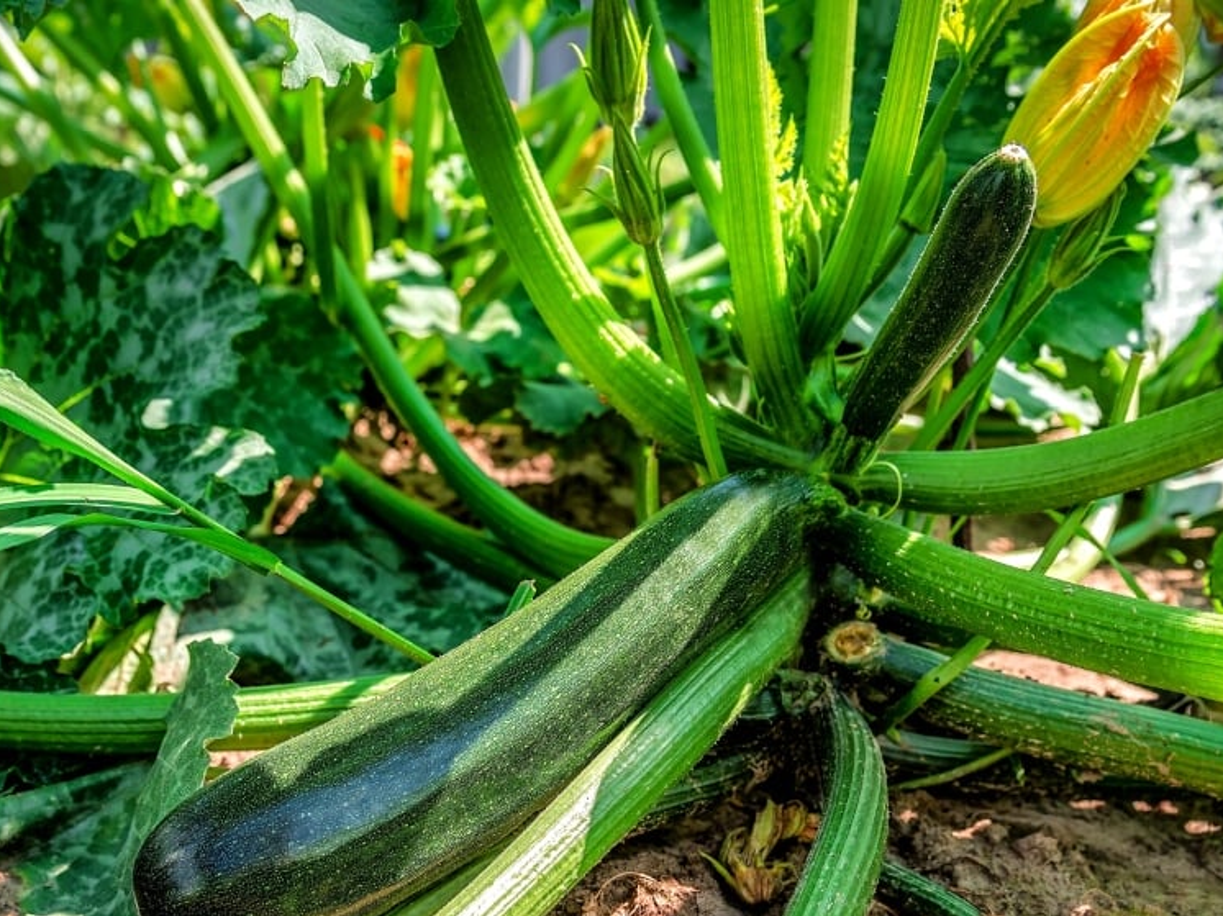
the large green leaf at 130,395 camera distance = 70 centimetres
